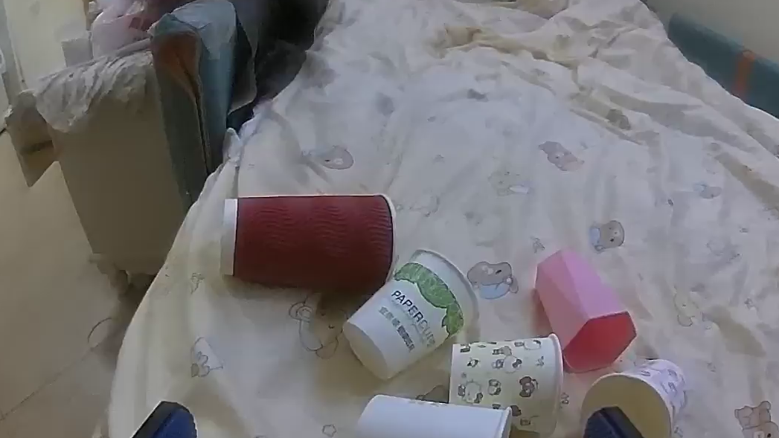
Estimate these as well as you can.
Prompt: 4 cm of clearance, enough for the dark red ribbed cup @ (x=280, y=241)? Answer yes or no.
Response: No.

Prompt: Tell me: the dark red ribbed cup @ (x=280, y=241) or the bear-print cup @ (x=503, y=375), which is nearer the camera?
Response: The bear-print cup.

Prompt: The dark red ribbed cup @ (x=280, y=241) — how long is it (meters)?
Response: 0.126 m.

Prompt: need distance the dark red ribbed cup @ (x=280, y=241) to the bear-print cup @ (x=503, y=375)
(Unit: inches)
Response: 7.1 in.

